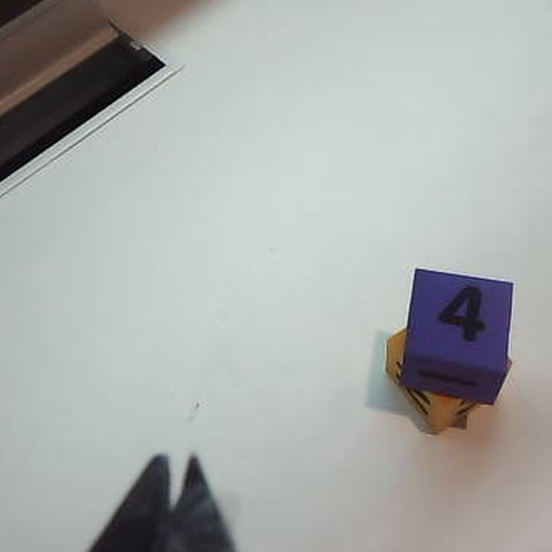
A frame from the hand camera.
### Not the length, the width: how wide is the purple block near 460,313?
2.0 inches

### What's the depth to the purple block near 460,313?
14.4 inches

